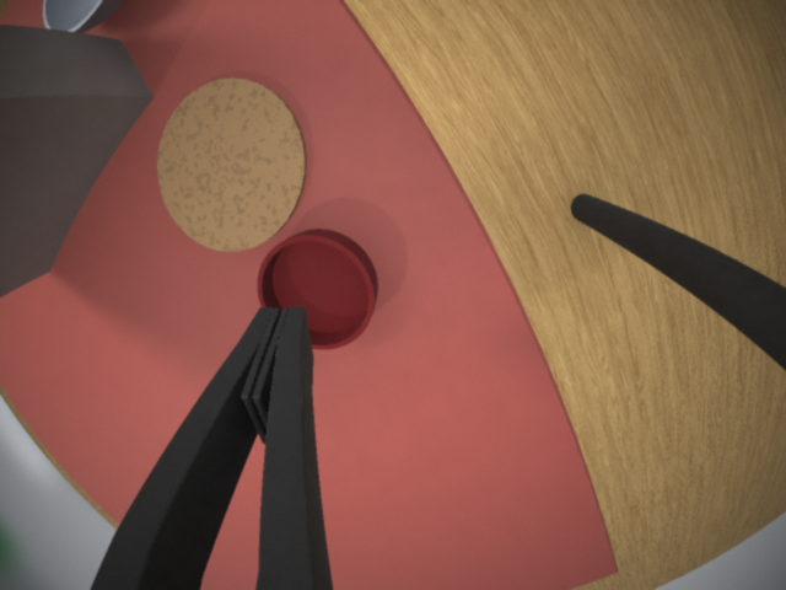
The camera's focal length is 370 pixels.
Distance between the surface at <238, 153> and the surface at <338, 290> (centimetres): 8.3 centimeters
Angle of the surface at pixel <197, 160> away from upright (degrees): 90°
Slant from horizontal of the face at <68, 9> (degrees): 57°
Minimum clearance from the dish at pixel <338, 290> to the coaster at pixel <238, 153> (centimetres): 0.6 centimeters
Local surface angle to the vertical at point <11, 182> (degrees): 0°
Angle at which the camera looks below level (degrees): 66°
